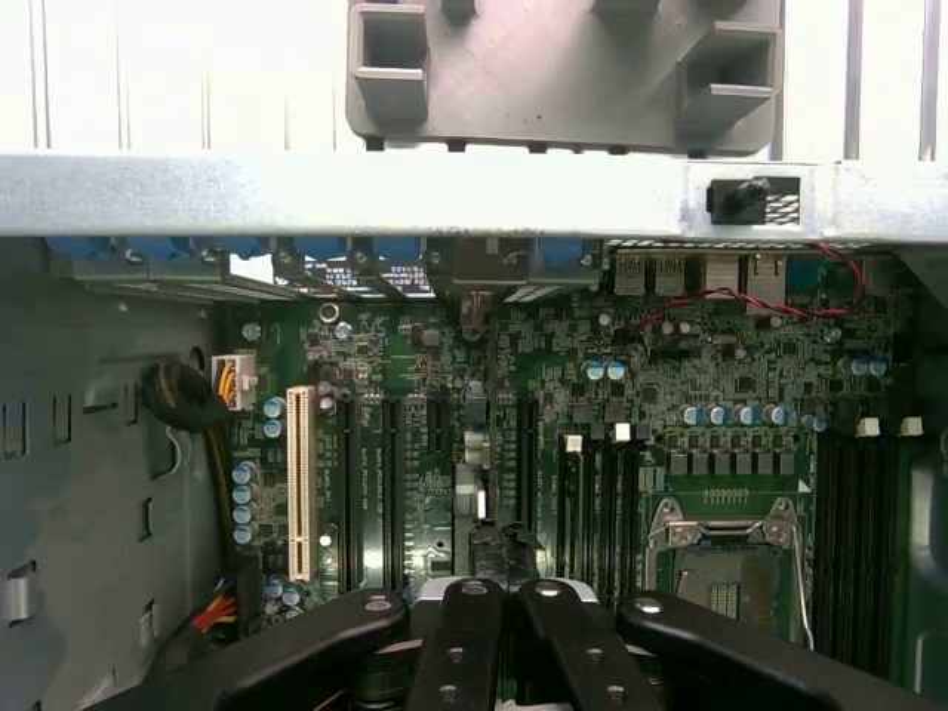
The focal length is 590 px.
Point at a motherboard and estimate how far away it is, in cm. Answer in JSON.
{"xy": [649, 436], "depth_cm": 25.5}
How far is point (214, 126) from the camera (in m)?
0.283
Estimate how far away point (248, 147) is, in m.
0.284
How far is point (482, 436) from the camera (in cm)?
20.4
